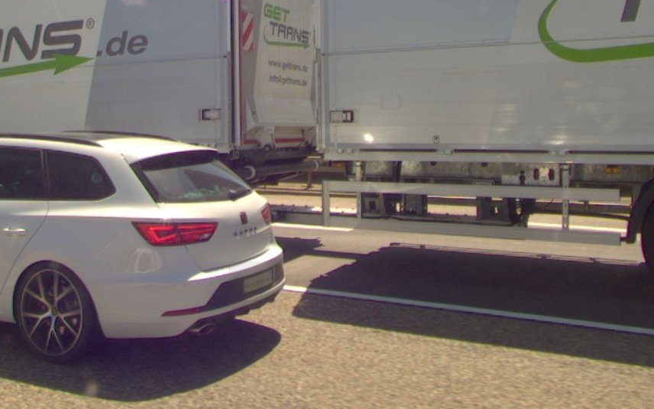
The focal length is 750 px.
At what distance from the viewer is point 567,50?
6.73m

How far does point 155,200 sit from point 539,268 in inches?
197

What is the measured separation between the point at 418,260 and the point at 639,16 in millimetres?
3345

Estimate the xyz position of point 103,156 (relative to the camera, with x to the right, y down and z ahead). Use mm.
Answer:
(-1472, -294, 4781)

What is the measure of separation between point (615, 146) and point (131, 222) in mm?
4276

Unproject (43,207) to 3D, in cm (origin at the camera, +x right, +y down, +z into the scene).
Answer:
(-187, 3, 476)

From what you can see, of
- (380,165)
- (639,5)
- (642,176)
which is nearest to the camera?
(639,5)

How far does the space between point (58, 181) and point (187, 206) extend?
97cm

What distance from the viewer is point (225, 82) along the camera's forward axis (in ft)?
26.2

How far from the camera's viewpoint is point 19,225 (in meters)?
4.75

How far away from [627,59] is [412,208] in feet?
9.26

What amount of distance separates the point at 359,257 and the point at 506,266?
1.54 meters

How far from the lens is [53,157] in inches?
191

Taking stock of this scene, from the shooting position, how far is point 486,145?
7.38 m

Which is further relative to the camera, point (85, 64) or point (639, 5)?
point (85, 64)

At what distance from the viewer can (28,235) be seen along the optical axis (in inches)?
184

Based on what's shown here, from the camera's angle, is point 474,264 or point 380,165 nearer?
point 380,165

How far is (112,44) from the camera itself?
28.0ft

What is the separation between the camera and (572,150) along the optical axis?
22.4 ft

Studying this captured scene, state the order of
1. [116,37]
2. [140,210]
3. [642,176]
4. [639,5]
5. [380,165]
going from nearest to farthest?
1. [140,210]
2. [639,5]
3. [642,176]
4. [380,165]
5. [116,37]

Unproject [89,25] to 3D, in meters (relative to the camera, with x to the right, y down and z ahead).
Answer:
(-2.84, -2.04, 8.55)

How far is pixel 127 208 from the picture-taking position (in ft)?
14.9

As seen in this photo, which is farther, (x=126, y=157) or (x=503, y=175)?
(x=503, y=175)
